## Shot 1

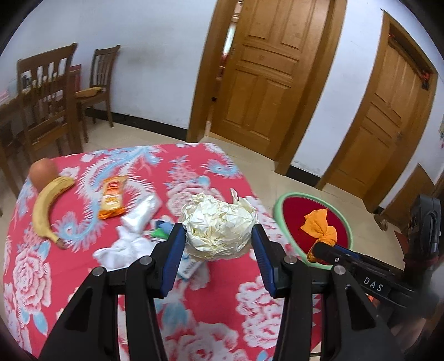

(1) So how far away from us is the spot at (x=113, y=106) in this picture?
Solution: ~1498 mm
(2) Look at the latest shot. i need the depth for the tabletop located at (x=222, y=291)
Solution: ~202 mm
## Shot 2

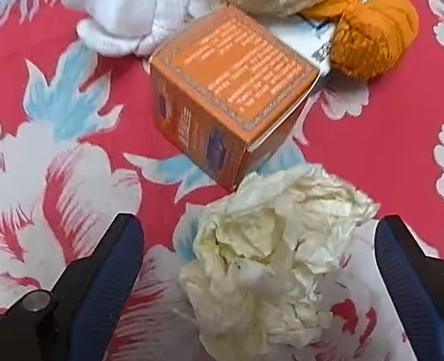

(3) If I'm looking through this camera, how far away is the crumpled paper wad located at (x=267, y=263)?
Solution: ~116 mm
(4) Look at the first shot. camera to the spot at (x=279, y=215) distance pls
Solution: ~352 mm
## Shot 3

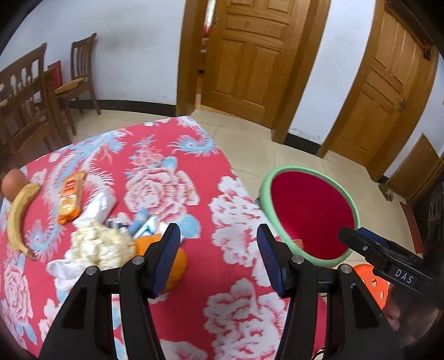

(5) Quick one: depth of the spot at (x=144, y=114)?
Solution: ~1436 mm
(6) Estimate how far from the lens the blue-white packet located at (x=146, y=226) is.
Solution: ~191 mm
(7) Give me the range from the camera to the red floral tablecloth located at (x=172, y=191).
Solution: ~257 mm
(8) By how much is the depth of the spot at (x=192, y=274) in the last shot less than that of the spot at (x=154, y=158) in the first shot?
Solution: 210 mm
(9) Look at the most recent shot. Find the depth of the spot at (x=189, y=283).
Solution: ~174 mm
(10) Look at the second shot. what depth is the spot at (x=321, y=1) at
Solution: ~172 mm
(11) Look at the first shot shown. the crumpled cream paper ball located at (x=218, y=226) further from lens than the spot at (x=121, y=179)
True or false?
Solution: False
